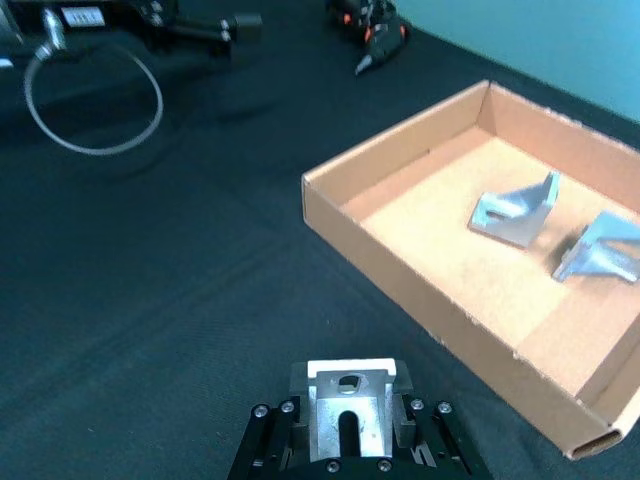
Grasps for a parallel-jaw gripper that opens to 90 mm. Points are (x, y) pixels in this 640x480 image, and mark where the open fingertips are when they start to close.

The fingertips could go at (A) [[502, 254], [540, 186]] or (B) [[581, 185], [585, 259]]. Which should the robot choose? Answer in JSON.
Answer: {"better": "A", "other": "misses"}

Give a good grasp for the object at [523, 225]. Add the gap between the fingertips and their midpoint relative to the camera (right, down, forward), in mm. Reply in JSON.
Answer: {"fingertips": [[517, 256], [525, 183]], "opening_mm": 74, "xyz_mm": [137, -16, 264]}

